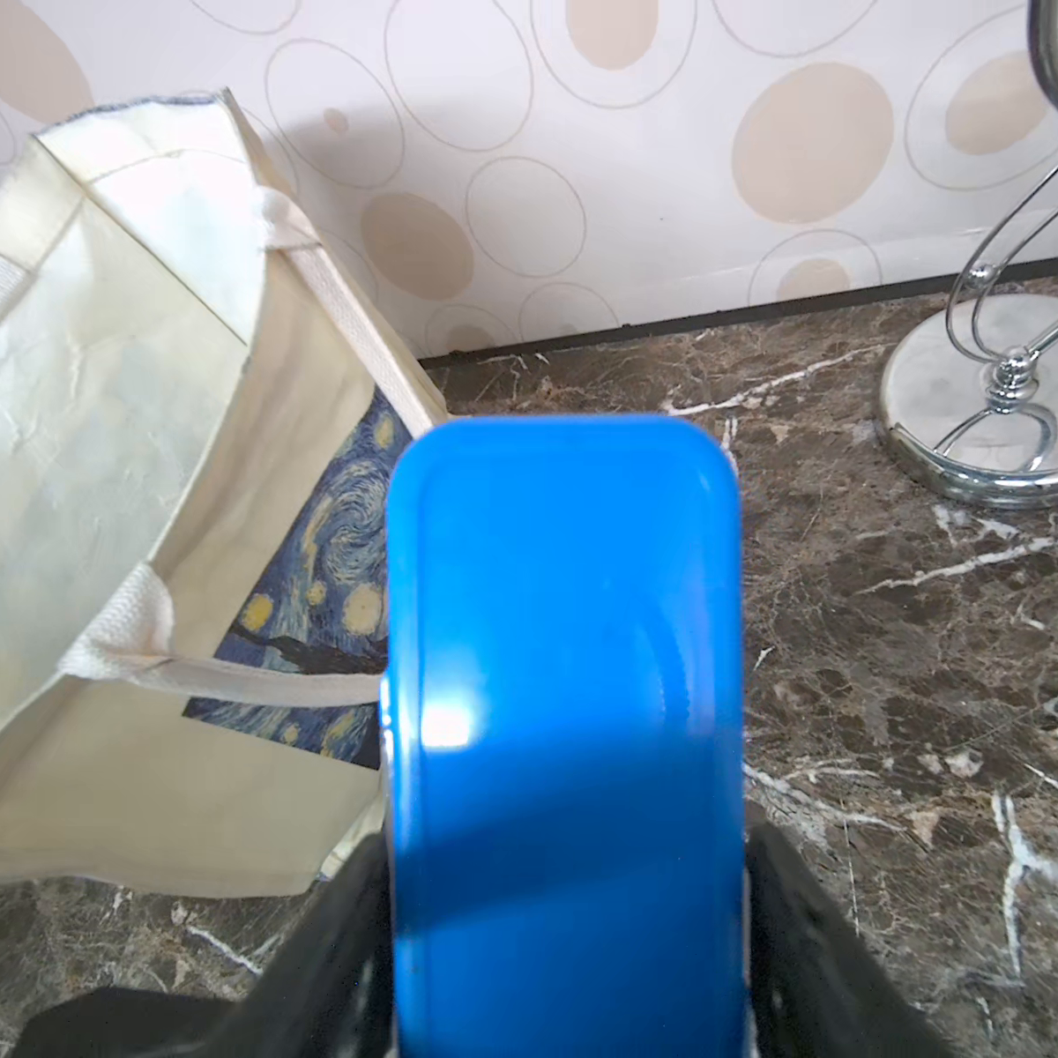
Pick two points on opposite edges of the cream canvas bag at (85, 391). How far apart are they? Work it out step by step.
Physical size ≈ 36.4 cm
Endpoints: (85, 115), (85, 875)
Apparent size = 875 - 115 = 760 px
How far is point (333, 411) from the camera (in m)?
0.294
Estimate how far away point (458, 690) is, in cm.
7.7
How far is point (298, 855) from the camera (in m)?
0.332
